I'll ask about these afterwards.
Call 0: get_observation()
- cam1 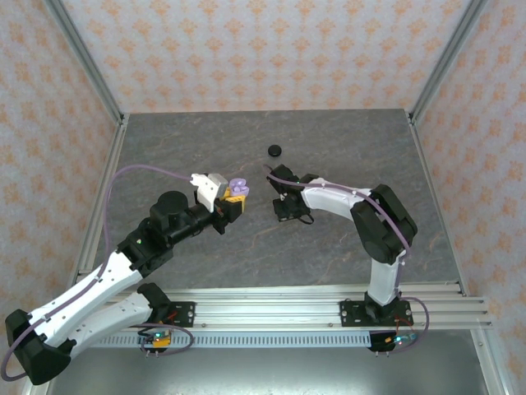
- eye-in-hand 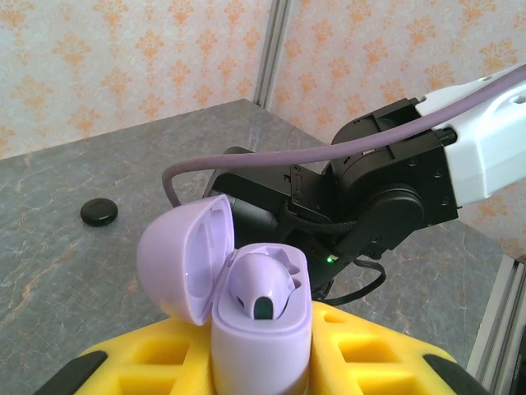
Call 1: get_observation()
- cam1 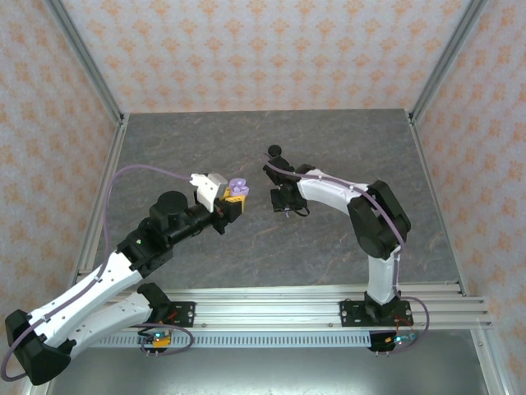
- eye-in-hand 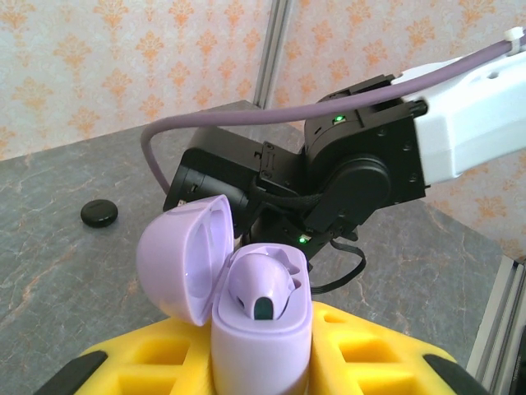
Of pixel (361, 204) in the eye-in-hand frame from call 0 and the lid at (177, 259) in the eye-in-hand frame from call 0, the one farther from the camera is pixel (361, 204) in the eye-in-hand frame from call 0.
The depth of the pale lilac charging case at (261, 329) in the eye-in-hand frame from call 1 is 2.3in.
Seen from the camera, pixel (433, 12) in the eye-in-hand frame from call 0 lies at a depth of 23.6in.
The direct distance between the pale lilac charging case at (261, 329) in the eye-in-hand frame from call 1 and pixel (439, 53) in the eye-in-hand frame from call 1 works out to 28.5in.
